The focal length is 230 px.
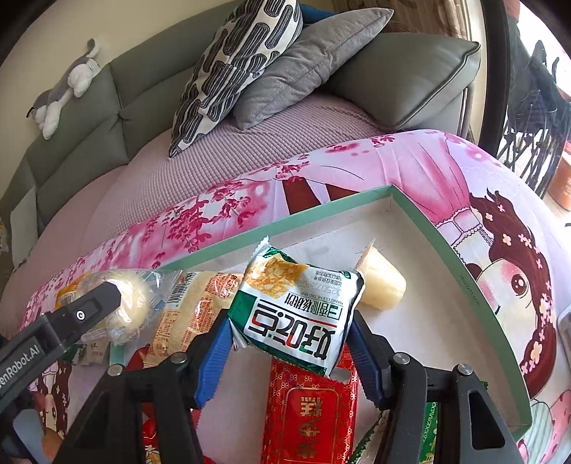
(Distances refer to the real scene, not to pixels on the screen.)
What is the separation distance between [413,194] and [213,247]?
0.203 m

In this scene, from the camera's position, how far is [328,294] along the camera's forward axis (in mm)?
104

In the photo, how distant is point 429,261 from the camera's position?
6.03 inches

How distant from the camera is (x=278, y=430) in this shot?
9.8 centimetres

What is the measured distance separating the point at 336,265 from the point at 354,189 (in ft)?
0.318

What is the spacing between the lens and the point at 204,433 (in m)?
0.108

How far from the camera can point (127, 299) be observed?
0.128 metres

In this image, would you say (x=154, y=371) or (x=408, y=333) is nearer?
(x=154, y=371)

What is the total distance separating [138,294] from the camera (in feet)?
0.443

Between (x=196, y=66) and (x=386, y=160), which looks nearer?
(x=386, y=160)

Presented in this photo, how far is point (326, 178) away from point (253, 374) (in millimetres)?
209

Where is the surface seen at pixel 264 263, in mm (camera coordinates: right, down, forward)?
(-11, 17, 124)

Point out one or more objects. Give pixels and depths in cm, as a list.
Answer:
- box [421, 219]: 16.1 cm

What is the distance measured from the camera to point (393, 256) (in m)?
0.170

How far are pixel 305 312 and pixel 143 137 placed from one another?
3.064 feet

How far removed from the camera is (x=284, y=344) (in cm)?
9.4

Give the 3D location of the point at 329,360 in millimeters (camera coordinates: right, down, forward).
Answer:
(19, 56, 87)

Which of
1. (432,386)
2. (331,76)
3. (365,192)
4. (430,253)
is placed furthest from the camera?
(331,76)
